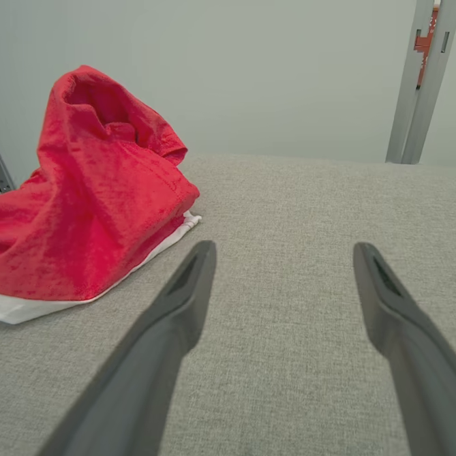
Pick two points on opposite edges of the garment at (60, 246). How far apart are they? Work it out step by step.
Actual size ≈ 20.1 cm
Edges: (7, 322), (155, 112)
Size in pixels = sqrt((155 - 7)^2 + (322 - 112)^2) = 257 px
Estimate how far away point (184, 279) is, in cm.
9.1
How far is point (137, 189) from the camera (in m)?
0.26
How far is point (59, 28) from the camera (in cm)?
65.3
